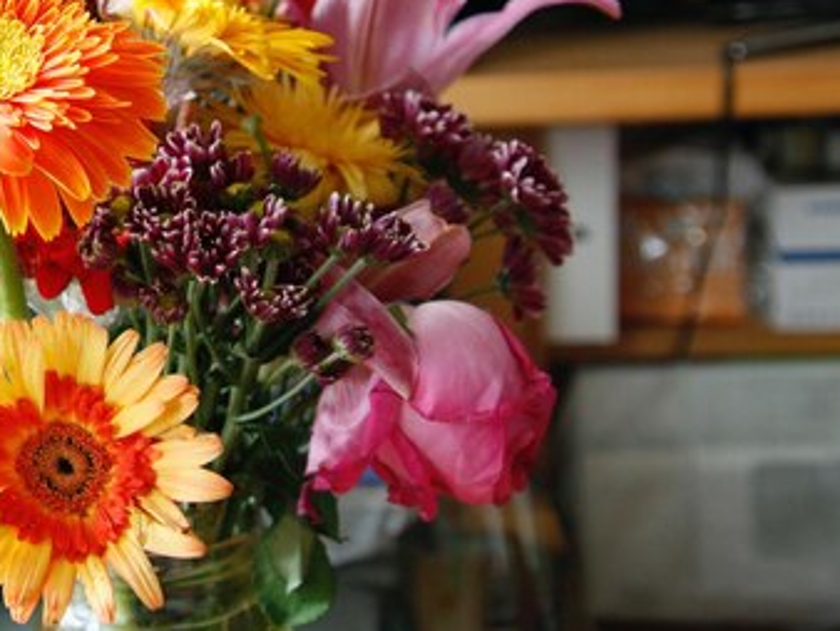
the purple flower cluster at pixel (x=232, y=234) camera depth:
68 centimetres
